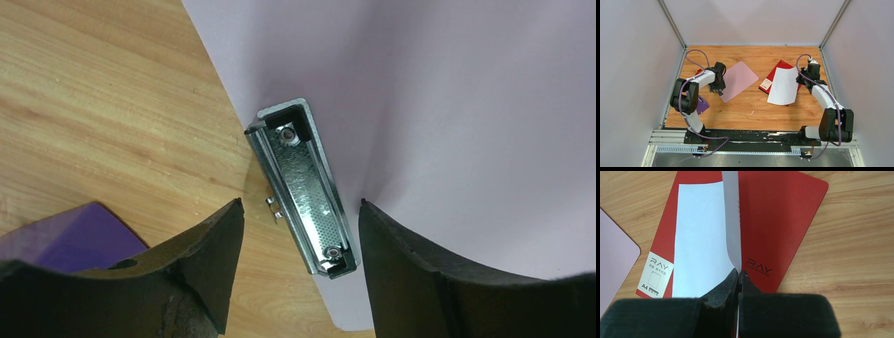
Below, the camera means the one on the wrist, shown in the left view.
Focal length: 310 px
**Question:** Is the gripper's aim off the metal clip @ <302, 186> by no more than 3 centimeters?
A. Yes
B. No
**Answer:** A

